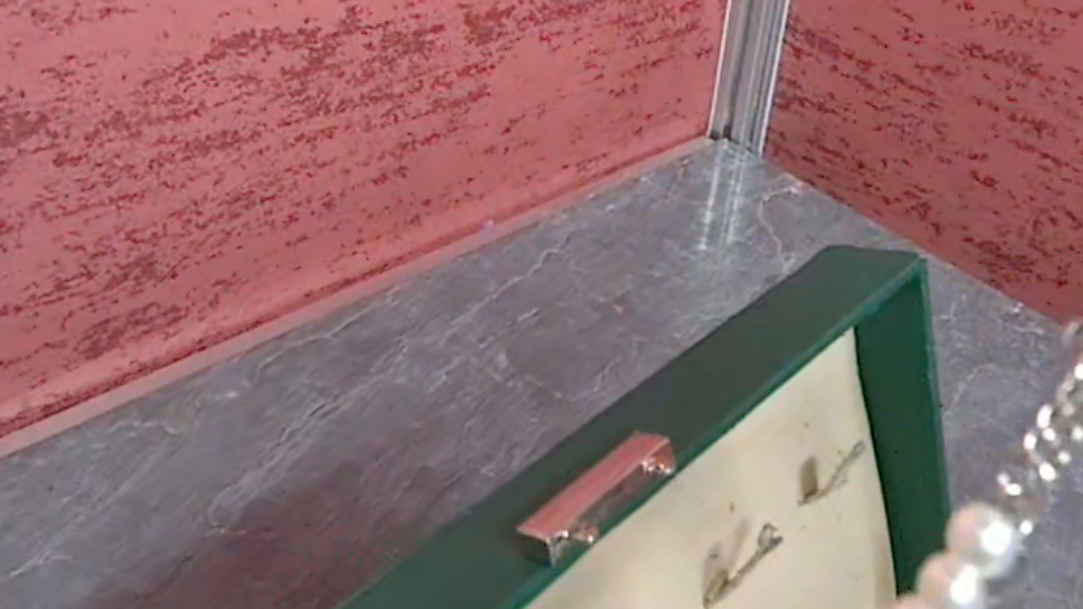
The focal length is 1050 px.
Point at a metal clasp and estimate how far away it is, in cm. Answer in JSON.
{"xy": [597, 501], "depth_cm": 17.7}
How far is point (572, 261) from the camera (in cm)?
62.3
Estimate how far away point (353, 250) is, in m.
0.605
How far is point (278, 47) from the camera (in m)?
0.513
